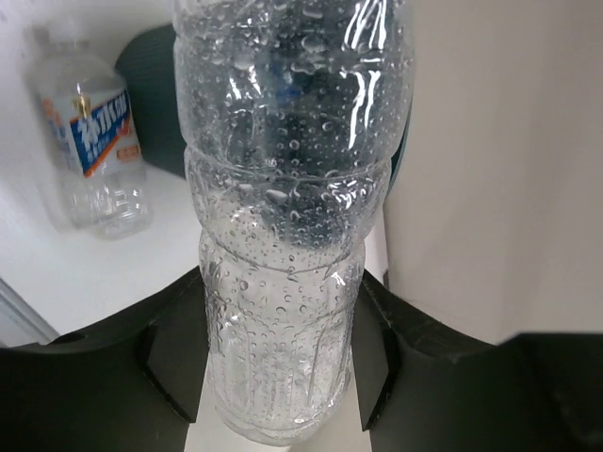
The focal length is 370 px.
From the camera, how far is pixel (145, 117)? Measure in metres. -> 0.344 m
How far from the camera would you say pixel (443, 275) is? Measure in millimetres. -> 990 mm
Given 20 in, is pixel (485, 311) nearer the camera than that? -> Nope
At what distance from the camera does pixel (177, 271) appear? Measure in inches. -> 19.9 in
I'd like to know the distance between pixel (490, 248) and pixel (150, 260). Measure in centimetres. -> 73.0 cm
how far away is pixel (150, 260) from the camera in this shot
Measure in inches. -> 18.5 in
